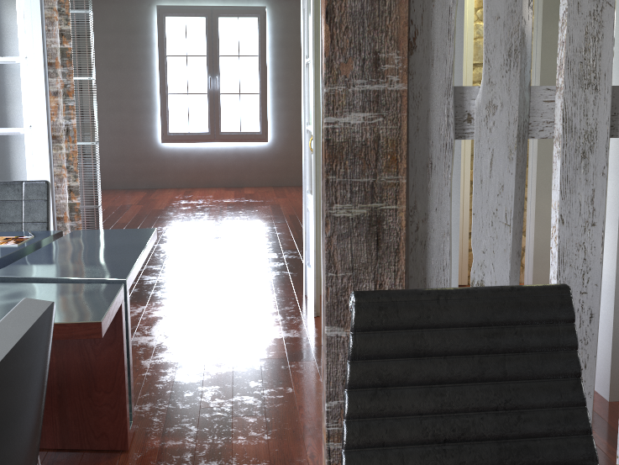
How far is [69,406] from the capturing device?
2944 millimetres

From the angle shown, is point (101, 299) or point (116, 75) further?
point (116, 75)

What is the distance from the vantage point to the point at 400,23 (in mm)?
1541

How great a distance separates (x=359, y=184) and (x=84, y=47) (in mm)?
3421

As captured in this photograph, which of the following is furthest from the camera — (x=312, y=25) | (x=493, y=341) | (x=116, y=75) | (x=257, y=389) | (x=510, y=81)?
(x=116, y=75)

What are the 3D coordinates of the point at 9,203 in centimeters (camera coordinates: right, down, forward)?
(-165, -16, 412)

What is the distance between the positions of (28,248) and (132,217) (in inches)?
196

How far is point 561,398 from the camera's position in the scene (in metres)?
1.38

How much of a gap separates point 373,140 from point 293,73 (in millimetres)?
9810

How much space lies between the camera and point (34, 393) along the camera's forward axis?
54 centimetres

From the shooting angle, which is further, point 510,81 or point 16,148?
point 16,148

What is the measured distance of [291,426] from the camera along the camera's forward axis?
3.16m

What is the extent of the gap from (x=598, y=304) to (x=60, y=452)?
217 cm

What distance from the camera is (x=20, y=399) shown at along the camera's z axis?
50 centimetres

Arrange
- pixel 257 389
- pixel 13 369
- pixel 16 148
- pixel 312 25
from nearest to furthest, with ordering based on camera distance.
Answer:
pixel 13 369
pixel 257 389
pixel 312 25
pixel 16 148

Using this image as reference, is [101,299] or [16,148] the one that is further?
[16,148]

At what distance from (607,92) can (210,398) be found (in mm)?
2384

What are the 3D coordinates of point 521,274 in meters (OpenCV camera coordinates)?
(1.56, 0.31, 5.45)

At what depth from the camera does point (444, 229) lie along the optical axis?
1674mm

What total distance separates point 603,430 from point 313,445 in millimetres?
1202

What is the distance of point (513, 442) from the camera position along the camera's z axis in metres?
1.36

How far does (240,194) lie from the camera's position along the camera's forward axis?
10465 millimetres

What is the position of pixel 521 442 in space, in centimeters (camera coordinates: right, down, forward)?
(39, 38, 136)
